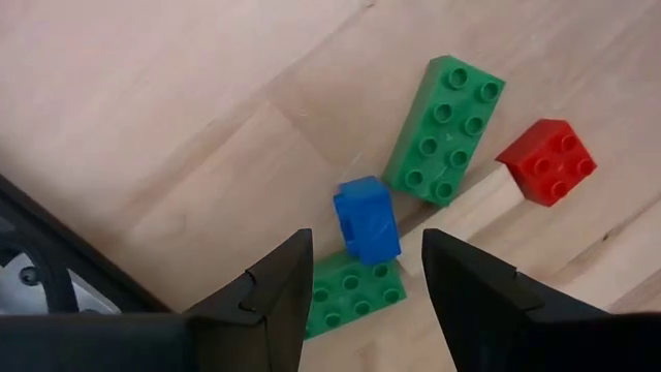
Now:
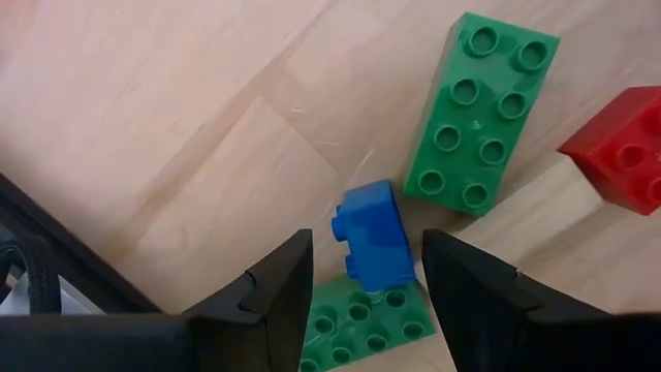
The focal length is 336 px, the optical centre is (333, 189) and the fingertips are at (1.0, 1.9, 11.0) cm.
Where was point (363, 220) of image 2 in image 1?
[364, 207]
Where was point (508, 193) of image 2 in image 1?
[463, 190]
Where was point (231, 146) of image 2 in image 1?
[240, 141]
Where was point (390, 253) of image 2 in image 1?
[383, 235]
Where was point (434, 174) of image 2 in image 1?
[417, 173]
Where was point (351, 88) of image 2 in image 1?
[349, 100]
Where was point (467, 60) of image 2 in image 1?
[446, 90]
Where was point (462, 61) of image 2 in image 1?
[442, 91]
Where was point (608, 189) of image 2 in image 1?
[528, 189]
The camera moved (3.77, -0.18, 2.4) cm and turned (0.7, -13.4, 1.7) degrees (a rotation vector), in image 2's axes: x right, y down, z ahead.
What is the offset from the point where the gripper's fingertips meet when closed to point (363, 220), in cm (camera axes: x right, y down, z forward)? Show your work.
Match in image 1: (364, 207)
Lens distortion: small
Without the rotation = (364, 207) rotated by (-0.7, 13.4, -1.7) degrees = (447, 210)
Parallax in x = 447 - 363 = 84 px
Pixels from centre = 447 - 333 = 114 px
Depth = (focal length * move right - pixels from centre * move ahead) / parallax = (336 * 3.77 - 114 * 2.4) / 84 = (1266.72 - 273.6) / 84 = 993.12 / 84 = 11.8 cm
Right of the camera = (x - centre x) * depth / focal length = (363 - 333) * 11.8 / 336 = 1.1 cm
Down from the camera = (y - centre y) * depth / focal length = (220 - 189) * 11.8 / 336 = 1.1 cm
From the fingertips = (right, down, depth) - fingertips = (1.1, 1.1, 11.8) - (1.0, 1.9, 11.0) = (0.1, -0.8, 0.8) cm
Between the fingers? maybe
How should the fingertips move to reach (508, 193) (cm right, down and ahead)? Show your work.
Match in image 1: (463, 190)
Lens distortion: small
Without the rotation = (463, 190) rotated by (-0.7, 13.4, -1.7) degrees = (564, 189)
Parallax in x = 564 - 508 = 56 px
Pixels from centre = 564 - 333 = 231 px
Depth = (focal length * move right - pixels from centre * move ahead) / parallax = (336 * 3.77 - 231 * 2.4) / 56 = (1266.72 - 554.4) / 56 = 712.32 / 56 = 12.7 cm
Right of the camera = (x - centre x) * depth / focal length = (508 - 333) * 12.7 / 336 = 6.6 cm
Down from the camera = (y - centre y) * depth / focal length = (193 - 189) * 12.7 / 336 = 0.2 cm
From the fingertips = (right, down, depth) - fingertips = (6.6, 0.2, 12.7) - (1.0, 1.9, 11.0) = (5.6, -1.7, 1.7) cm
Between the fingers? no
